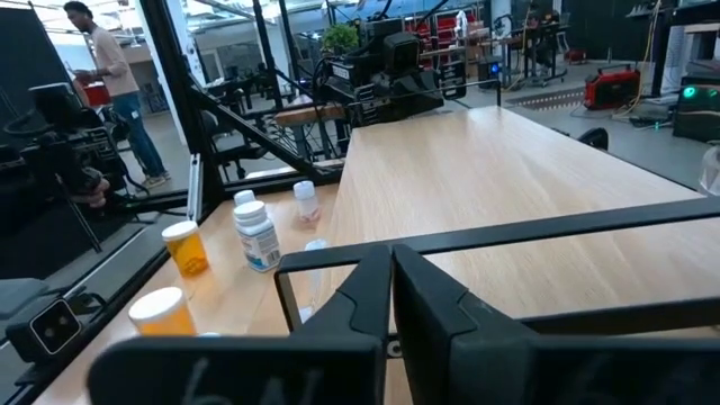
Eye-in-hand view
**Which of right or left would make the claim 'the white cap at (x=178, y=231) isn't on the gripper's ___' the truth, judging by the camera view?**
Right

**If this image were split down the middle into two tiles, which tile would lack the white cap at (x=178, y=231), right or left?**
Right

